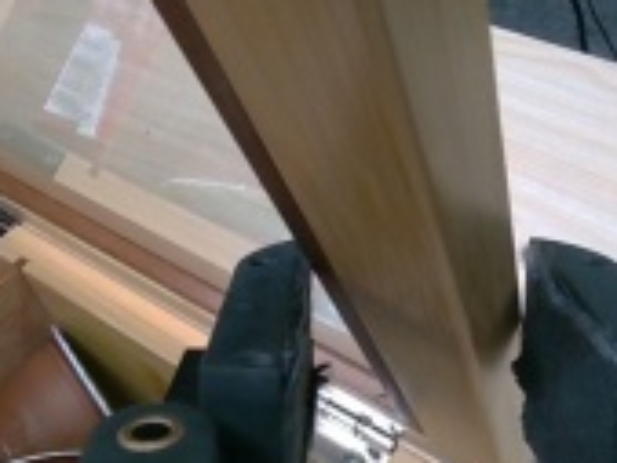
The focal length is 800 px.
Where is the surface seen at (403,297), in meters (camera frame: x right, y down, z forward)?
(0.011, 0.008, 0.093)

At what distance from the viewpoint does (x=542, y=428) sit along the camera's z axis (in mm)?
92

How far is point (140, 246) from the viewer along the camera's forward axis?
8.44 inches

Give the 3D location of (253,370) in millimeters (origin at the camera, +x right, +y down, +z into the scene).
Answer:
(-5, 12, 70)

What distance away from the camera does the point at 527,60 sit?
1.281 feet

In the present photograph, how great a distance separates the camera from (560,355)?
0.09m

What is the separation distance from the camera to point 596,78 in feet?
1.23

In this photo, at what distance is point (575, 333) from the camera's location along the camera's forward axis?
8.1cm

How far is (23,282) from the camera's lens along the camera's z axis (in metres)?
0.23

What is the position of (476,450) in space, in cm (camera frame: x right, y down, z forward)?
(3.1, 4.1, 14.6)

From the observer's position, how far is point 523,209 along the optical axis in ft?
1.06

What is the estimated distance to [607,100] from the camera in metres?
0.36
